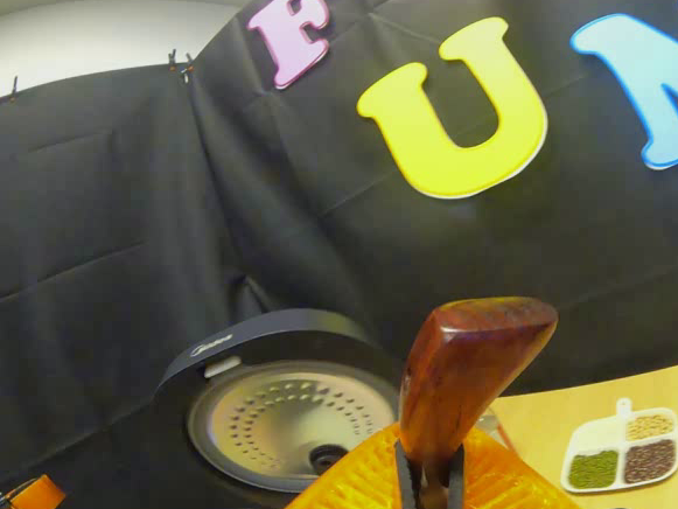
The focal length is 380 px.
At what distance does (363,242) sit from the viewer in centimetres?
85.1

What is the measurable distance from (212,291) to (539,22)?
3.521 feet

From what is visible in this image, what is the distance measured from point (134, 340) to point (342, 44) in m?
0.965

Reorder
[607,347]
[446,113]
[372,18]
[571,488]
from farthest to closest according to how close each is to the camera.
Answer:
[372,18], [446,113], [607,347], [571,488]

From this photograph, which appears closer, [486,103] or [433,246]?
[486,103]

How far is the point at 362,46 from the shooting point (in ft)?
2.500

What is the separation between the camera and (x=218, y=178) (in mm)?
1151

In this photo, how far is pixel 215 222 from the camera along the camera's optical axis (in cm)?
114.0

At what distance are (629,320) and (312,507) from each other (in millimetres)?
665

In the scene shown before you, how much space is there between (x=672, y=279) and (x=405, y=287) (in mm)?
541

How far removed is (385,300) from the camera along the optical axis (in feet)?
2.773

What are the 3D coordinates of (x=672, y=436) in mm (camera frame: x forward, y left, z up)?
(274, -396, -266)

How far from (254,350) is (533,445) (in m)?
0.475

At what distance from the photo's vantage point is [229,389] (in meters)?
0.285

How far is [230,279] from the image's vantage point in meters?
1.084

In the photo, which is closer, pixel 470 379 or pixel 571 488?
pixel 470 379

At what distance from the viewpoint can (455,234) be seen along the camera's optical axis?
0.698 metres

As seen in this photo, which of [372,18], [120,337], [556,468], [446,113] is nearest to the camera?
[556,468]

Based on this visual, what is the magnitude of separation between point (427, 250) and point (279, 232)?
44.3 cm

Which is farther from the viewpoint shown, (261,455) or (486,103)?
(486,103)

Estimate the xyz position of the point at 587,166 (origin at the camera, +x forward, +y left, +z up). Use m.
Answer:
(0.507, -0.400, 0.173)

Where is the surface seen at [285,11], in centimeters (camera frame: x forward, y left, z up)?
(91.0, 22.2, 82.2)

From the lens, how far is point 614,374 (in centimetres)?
53.2
